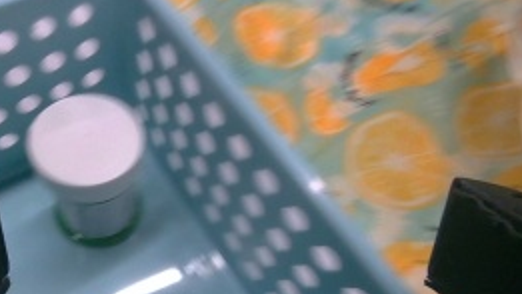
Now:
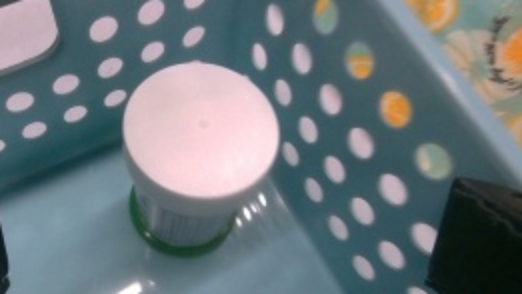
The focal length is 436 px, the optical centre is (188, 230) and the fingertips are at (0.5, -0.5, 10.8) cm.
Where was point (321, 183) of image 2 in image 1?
[195, 177]
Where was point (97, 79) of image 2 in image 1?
[20, 112]
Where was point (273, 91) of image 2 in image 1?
[151, 113]
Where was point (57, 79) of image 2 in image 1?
out of view
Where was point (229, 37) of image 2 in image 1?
[121, 76]
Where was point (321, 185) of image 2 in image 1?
[195, 179]
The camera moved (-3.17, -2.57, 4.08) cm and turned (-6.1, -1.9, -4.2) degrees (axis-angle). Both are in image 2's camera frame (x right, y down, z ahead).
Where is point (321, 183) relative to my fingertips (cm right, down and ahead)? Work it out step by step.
Same point in image 1: (195, 177)
Lens distortion: small
Without the rotation = (195, 177) rotated by (6.1, 1.9, 4.2) degrees = (215, 130)
Disparity in x = 215 - 321 = -106 px
Pixels from centre = 215 - 188 = 27 px
Depth = (focal length * move right - pixels from centre * move ahead) / disparity = (436 * (-3.17) - 27 * 4.08) / (-106) = (-1382.12 - 110.16) / (-106) = -1492.28 / (-106) = 14.1 cm
Right of the camera = (x - centre x) * depth / focal length = (321 - 188) * 14.1 / 436 = 4.3 cm
Down from the camera = (y - centre y) * depth / focal length = (183 - 230) * 14.1 / 436 = -1.5 cm
From the fingertips = (right, down, depth) - fingertips = (4.3, -1.5, 14.1) - (0.5, -0.5, 10.8) = (3.8, -1.0, 3.3) cm
Between the fingers? no
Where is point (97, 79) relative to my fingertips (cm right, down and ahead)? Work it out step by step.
Same point in image 1: (20, 112)
Lens distortion: small
Without the rotation = (20, 112) rotated by (6.1, 1.9, 4.2) degrees = (42, 50)
Disparity in x = 42 - 97 = -55 px
Pixels from centre = 42 - 188 = -146 px
Depth = (focal length * move right - pixels from centre * move ahead) / disparity = (436 * (-3.17) - (-146) * 4.08) / (-55) = (-1382.12 - (-595.68)) / (-55) = -786.44 / (-55) = 14.3 cm
Right of the camera = (x - centre x) * depth / focal length = (97 - 188) * 14.3 / 436 = -3.0 cm
Down from the camera = (y - centre y) * depth / focal length = (79 - 230) * 14.3 / 436 = -5.0 cm
From the fingertips = (right, down, depth) - fingertips = (-3.0, -5.0, 14.3) - (0.5, -0.5, 10.8) = (-3.5, -4.5, 3.5) cm
Between the fingers? no
